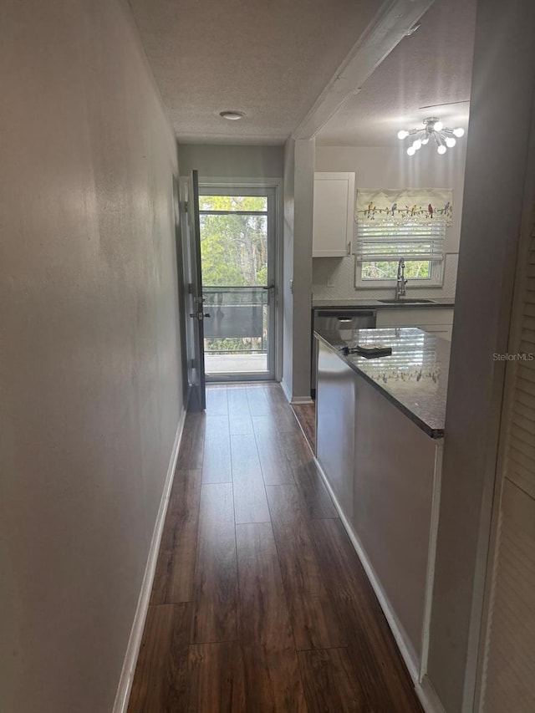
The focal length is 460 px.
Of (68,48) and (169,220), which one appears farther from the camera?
(169,220)

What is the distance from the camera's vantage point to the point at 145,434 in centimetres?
204

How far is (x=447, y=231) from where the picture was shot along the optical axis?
4.88 meters

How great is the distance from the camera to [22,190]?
787mm

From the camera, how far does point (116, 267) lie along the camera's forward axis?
1.54 m

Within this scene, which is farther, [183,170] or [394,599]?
[183,170]

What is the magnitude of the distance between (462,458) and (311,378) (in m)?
3.09

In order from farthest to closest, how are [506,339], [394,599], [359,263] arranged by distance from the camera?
[359,263] > [394,599] > [506,339]

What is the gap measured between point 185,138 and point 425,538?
3895 mm

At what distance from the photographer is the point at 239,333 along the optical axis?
5.02 metres

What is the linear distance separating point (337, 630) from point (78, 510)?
1199 mm

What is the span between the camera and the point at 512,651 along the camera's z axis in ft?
3.50

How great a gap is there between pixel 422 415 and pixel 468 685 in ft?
2.40

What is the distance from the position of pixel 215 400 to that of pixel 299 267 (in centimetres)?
149

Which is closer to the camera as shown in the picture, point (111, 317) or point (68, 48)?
point (68, 48)

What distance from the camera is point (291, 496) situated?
2.70 metres

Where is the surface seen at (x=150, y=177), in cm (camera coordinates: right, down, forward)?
(-63, -97, 248)

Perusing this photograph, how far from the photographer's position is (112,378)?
143cm

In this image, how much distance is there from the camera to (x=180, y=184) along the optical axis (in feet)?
14.1

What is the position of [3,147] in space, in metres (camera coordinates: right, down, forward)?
(-0.41, -0.33, 0.72)

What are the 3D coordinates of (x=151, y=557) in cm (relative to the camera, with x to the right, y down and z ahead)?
(-52, 90, 206)

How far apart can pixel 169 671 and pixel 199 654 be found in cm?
12

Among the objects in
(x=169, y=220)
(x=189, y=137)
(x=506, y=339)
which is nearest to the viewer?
(x=506, y=339)
